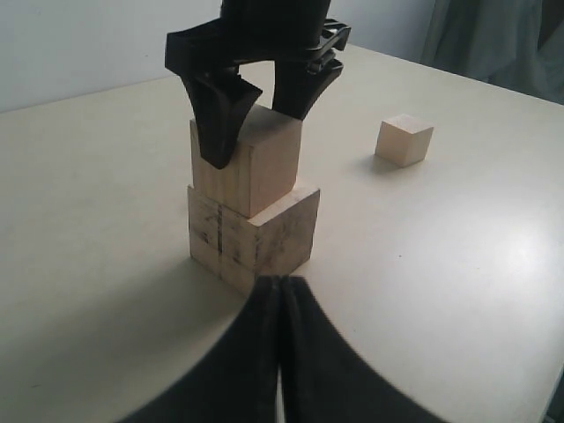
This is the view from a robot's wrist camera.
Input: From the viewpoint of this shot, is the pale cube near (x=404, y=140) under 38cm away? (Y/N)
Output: N
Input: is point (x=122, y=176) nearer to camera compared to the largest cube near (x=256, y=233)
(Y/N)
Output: N
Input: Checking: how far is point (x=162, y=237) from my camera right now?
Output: 42.2cm
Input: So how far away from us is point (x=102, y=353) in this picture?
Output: 31.3cm
